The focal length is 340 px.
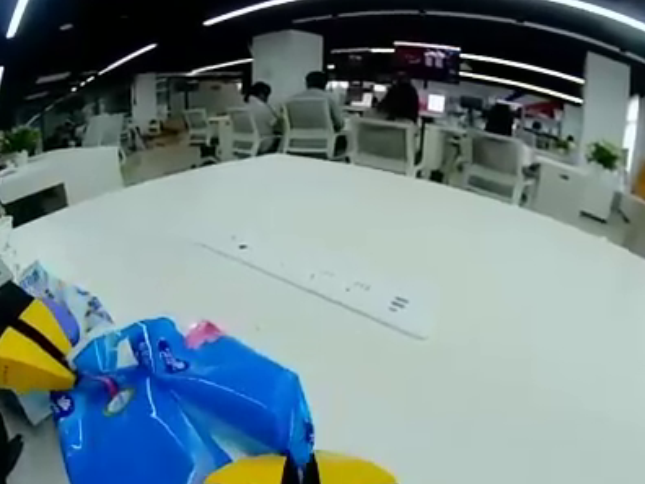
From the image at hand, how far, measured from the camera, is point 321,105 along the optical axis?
9.685 ft

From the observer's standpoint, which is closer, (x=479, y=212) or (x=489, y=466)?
(x=489, y=466)

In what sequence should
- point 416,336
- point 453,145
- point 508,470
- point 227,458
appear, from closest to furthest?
point 227,458 → point 508,470 → point 416,336 → point 453,145

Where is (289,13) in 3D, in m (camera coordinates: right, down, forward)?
(-0.427, -3.558, 4.459)

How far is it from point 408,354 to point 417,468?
105mm

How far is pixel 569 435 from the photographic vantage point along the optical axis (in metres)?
0.175

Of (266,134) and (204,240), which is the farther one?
(266,134)

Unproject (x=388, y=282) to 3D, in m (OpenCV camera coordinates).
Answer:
(0.071, 0.042, 0.364)

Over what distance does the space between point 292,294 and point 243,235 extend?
6.27 inches

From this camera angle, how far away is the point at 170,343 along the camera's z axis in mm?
151

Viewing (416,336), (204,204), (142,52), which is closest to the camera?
(416,336)

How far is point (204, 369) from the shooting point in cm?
13.8

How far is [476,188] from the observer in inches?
106.50

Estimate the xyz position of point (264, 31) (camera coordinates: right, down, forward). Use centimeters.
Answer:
(-85.4, -349.9, 485.4)

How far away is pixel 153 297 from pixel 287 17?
5.590 meters

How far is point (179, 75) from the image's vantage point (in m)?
4.929

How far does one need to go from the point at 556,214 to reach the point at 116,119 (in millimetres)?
4050

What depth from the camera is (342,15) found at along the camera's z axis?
4413mm

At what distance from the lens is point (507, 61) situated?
4.327 m

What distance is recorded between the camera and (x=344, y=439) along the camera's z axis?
7.19 inches

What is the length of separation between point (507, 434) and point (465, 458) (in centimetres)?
4.2

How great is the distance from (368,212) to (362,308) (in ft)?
0.941

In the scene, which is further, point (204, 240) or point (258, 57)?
point (258, 57)
